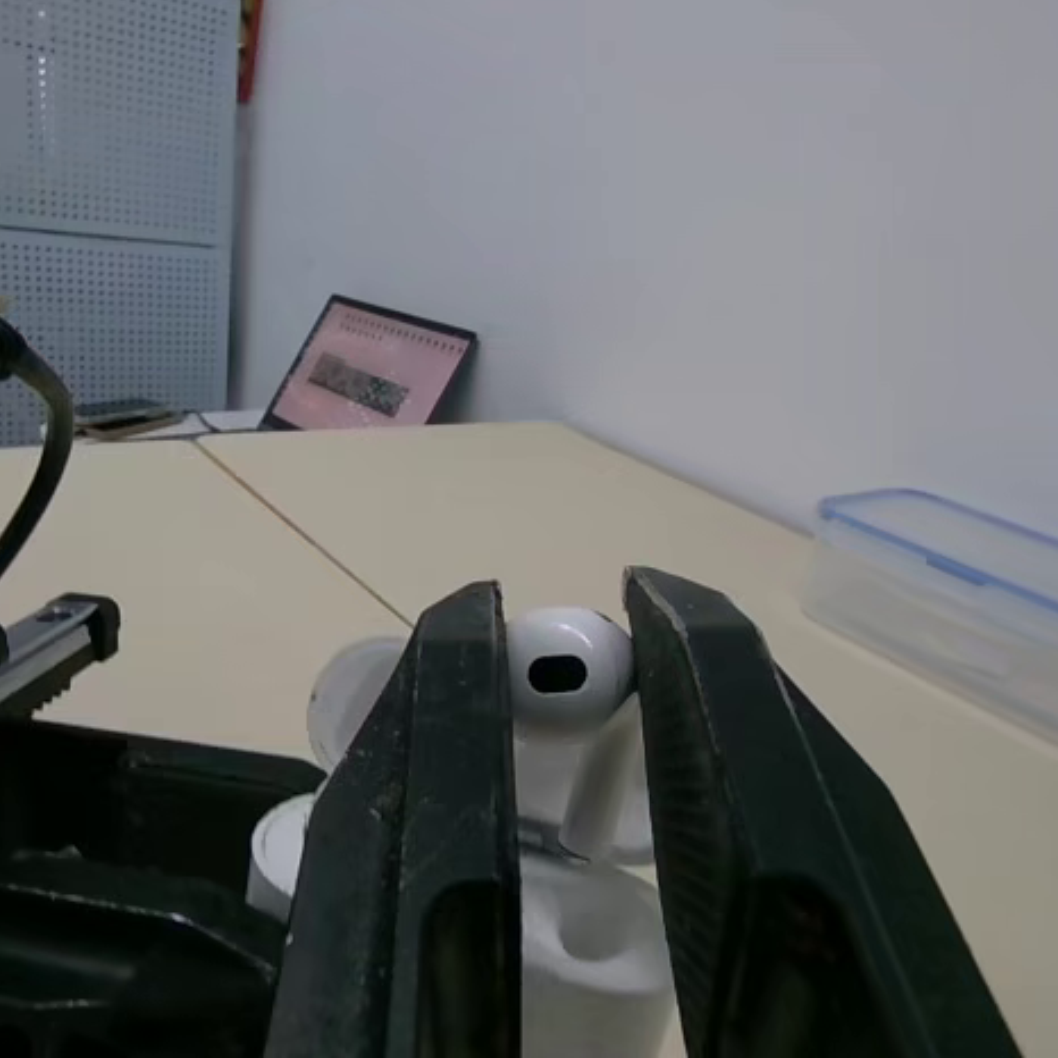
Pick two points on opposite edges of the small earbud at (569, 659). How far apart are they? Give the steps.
Real span ≈ 1.4 cm
Edge pixels: (569, 609), (569, 739)
Span in pixels = 739 − 609 = 130 px
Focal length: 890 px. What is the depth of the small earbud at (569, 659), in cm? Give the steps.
Depth = focal length × real span ÷ span in pixels = 890 × 1.4 ÷ 130 = 9.6 cm
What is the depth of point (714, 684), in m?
0.072
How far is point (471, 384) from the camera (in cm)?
104.8
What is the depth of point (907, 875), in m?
0.061
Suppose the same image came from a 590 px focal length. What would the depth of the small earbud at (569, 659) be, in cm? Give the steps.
Depth = focal length × real span ÷ span in pixels = 590 × 1.4 ÷ 130 = 6.4 cm
